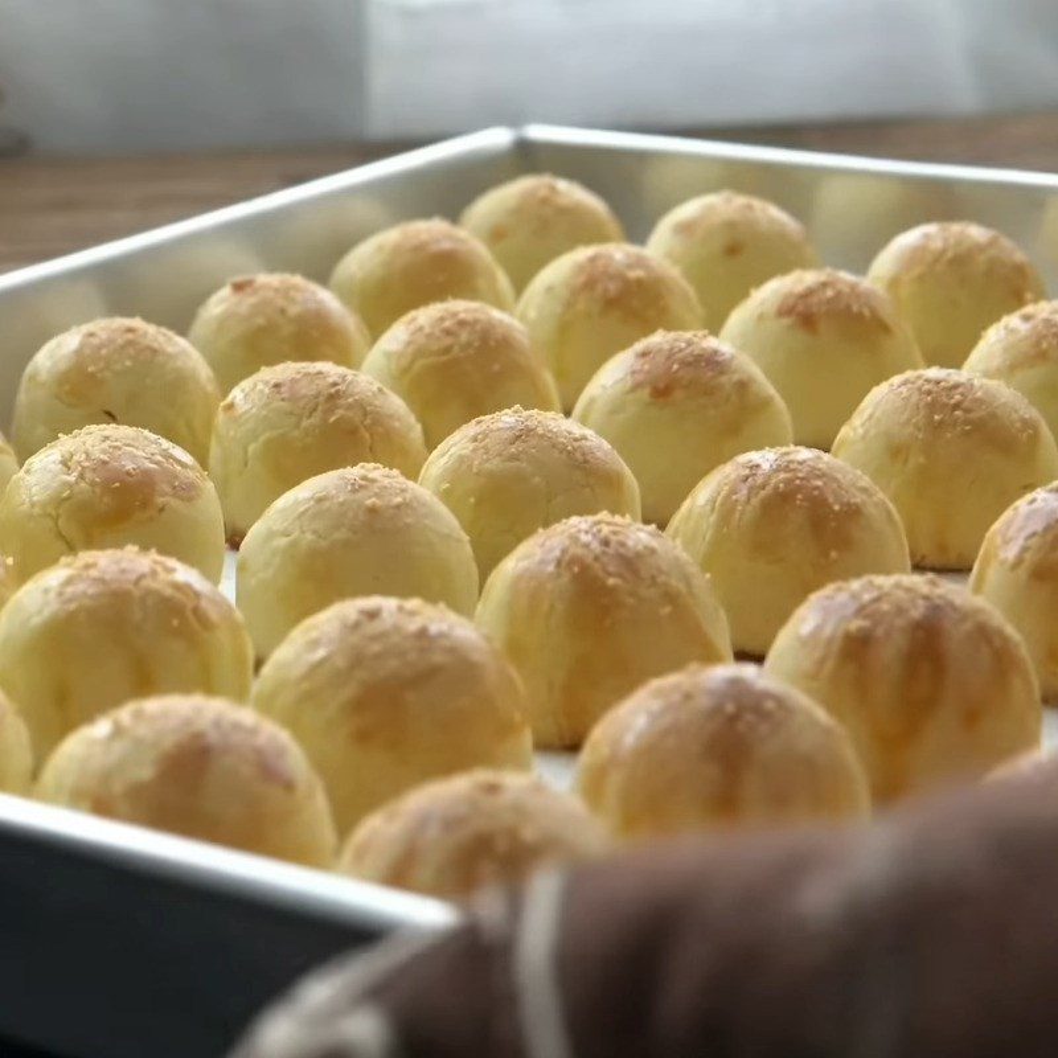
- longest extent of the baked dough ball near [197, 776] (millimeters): 39
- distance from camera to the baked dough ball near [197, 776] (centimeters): 46.0
